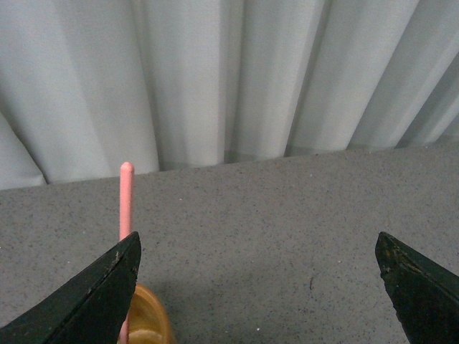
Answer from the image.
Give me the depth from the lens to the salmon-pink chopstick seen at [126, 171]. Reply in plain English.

Roughly 0.176 m from the viewpoint.

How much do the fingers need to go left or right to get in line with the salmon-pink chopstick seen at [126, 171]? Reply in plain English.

I'd say 0.072 m to the left.

